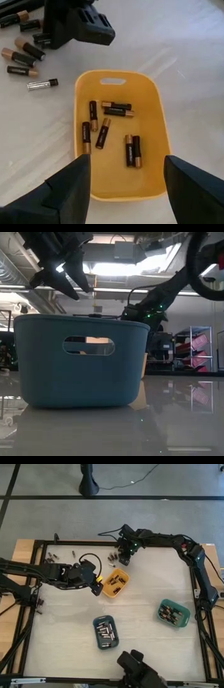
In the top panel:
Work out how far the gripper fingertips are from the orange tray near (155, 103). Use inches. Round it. 8 inches
